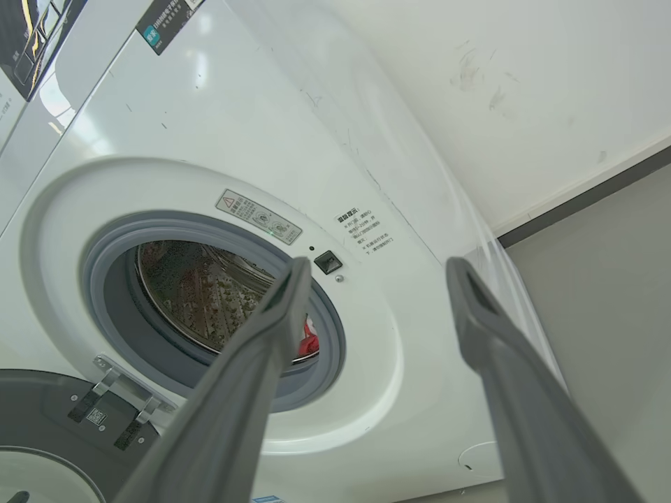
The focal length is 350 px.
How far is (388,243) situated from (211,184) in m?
0.17

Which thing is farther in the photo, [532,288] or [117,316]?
[532,288]

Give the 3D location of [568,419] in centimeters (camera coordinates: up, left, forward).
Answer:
(-3.0, -4.1, 5.7)

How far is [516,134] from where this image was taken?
2.582 feet

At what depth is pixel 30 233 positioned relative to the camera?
0.42 meters

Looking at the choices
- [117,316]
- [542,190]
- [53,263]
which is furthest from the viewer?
[542,190]

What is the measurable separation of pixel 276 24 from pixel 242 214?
0.553 ft

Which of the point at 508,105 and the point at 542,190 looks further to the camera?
the point at 542,190

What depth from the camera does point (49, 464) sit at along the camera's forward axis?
0.47 meters

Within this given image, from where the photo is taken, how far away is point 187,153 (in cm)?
30.5

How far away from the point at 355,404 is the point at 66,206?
424 mm

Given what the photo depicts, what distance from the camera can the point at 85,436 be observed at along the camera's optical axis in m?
0.50

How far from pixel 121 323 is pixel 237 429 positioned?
1.735 feet

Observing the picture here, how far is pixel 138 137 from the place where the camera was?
12.12 inches

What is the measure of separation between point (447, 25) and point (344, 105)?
56.4 centimetres

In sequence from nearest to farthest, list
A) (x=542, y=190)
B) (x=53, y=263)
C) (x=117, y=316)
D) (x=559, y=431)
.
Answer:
(x=559, y=431)
(x=53, y=263)
(x=117, y=316)
(x=542, y=190)

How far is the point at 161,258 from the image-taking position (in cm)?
70.1

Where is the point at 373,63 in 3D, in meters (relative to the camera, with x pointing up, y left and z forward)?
(0.352, -0.071, 0.632)

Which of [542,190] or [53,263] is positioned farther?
[542,190]

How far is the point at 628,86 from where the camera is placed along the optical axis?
26.52 inches

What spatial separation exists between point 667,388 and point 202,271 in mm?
915

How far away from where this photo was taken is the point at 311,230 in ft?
1.13

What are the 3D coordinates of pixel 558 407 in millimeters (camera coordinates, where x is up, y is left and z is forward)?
(-29, -41, 59)
